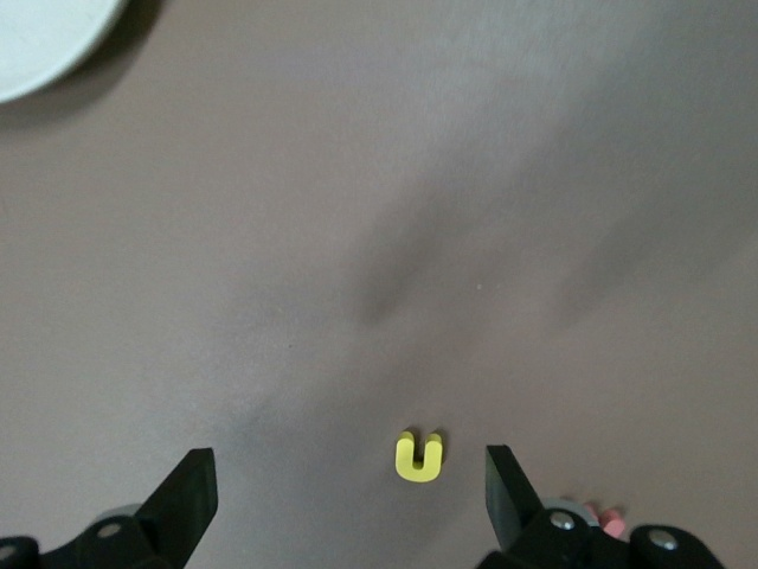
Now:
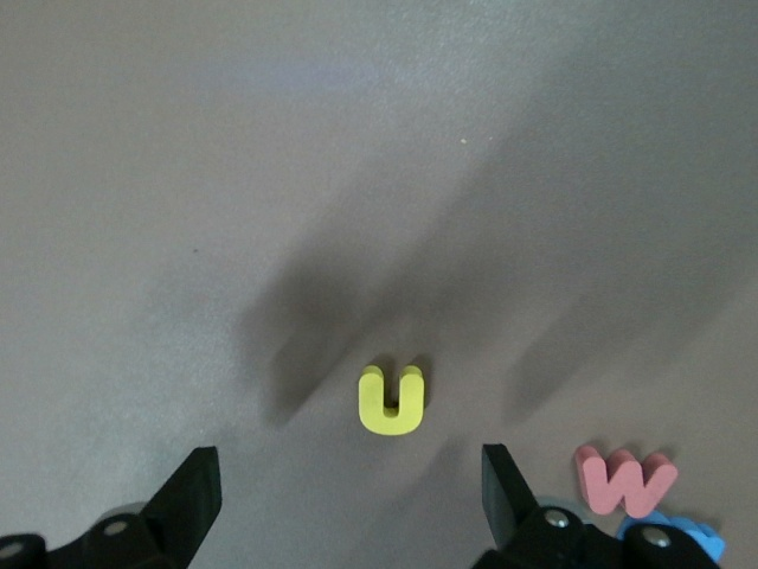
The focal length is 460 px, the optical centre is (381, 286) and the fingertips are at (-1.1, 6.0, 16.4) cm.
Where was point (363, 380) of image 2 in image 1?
[399, 442]
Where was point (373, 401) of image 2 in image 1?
[406, 457]
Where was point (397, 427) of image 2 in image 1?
[422, 476]
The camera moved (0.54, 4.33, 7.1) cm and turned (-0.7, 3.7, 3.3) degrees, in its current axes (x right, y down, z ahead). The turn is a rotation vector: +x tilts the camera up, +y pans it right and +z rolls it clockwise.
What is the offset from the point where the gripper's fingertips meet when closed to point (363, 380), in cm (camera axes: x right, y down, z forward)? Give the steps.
Match in image 1: (399, 442)
Lens distortion: small
Without the rotation = (399, 442) rotated by (0.7, -3.7, -3.3) degrees = (378, 435)
Parallax in y = 435 − 380 = 55 px
Pixels from centre = 435 − 286 = 149 px
Depth = (focal length × move down − pixels from centre × move ahead) / parallax = (460 × 4.33 − 149 × 7.1) / 55 = (1991.8 − 1057.9) / 55 = 933.9 / 55 = 17.0 cm
Right of the camera = (x − centre x) × depth / focal length = (363 − 381) × 17.0 / 460 = -0.7 cm
Down from the camera = (y − centre y) × depth / focal length = (380 − 286) × 17.0 / 460 = 3.5 cm
From the fingertips = (right, down, depth) − fingertips = (-0.7, 3.5, 17.0) − (-1.1, 6.0, 16.4) = (0.4, -2.5, 0.6) cm
Between the fingers? no
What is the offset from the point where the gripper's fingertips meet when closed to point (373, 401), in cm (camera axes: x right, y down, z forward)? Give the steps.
Match in image 1: (406, 457)
Lens distortion: small
Without the rotation = (406, 457) rotated by (0.7, -3.7, -3.3) degrees = (386, 449)
Parallax in y = 449 − 401 = 48 px
Pixels from centre = 449 − 286 = 163 px
Depth = (focal length × move down − pixels from centre × move ahead) / parallax = (460 × 4.33 − 163 × 7.1) / 48 = (1991.8 − 1157.3) / 48 = 834.5 / 48 = 17.4 cm
Right of the camera = (x − centre x) × depth / focal length = (373 − 381) × 17.4 / 460 = -0.3 cm
Down from the camera = (y − centre y) × depth / focal length = (401 − 286) × 17.4 / 460 = 4.3 cm
From the fingertips = (right, down, depth) − fingertips = (-0.3, 4.3, 17.4) − (-1.1, 6.0, 16.4) = (0.8, -1.7, 1.0) cm
Between the fingers? maybe
